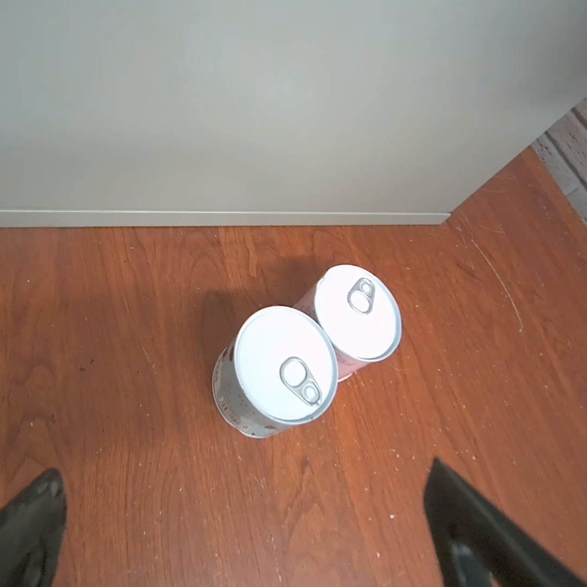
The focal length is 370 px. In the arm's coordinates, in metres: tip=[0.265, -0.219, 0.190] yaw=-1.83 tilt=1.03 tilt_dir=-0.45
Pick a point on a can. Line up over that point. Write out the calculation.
Can: pixel (275, 371)
Where the gripper would land: (164, 502)
Offset right in the picture ≈ 0.058 m
Offset up in the picture ≈ 0.068 m
Picture right, in the arm's axes = (cos(yaw), sin(yaw)) = (cos(-1.83), sin(-1.83)) = (-0.256, -0.967)
Picture up, in the arm's axes = (-sin(yaw), cos(yaw)) = (0.967, -0.256)
Move = offset right × picture right + offset up × picture up = 0.058 × (-0.256, -0.967) + 0.068 × (0.967, -0.256) = (0.051, -0.073) m
New position = tip + move = (0.265, -0.219) + (0.051, -0.073) = (0.316, -0.292) m
Length of the move = √(0.051² + (-0.073)²) = 0.089 m
Lined up already (within 0.02 m)? 0.089 ≥ 0.02, so no
